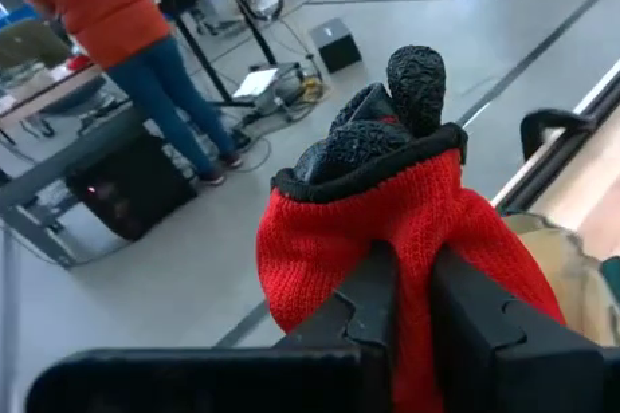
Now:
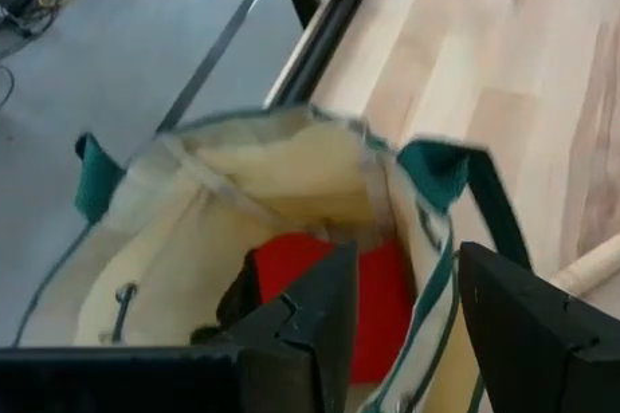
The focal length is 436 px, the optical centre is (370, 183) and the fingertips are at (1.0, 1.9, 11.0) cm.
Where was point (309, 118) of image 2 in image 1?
[537, 224]
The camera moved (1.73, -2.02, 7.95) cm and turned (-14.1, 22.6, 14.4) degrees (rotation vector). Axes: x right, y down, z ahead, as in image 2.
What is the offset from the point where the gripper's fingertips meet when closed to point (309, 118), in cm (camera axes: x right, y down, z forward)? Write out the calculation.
Same point in image 1: (537, 224)
Lens distortion: small
With the camera's turn undone = (537, 224) rotated by (14.1, -22.6, -14.4) degrees = (351, 97)
Disparity in x = 351 − 309 = 42 px
Pixels from centre = 351 − 370 = -19 px
Depth = (focal length × move right − pixels from centre × move ahead) / disparity = (436 × 1.73 − (-19) × 7.95) / 42 = (754.28 − (-151.05)) / 42 = 905.33 / 42 = 21.6 cm
Right of the camera = (x − centre x) × depth / focal length = (309 − 370) × 21.6 / 436 = -3.0 cm
Down from the camera = (y − centre y) × depth / focal length = (118 − 183) × 21.6 / 436 = -3.2 cm
From the fingertips = (right, down, depth) − fingertips = (-3.0, -3.2, 21.6) − (1.0, 1.9, 11.0) = (-4.0, -5.1, 10.6) cm
Between the fingers? no
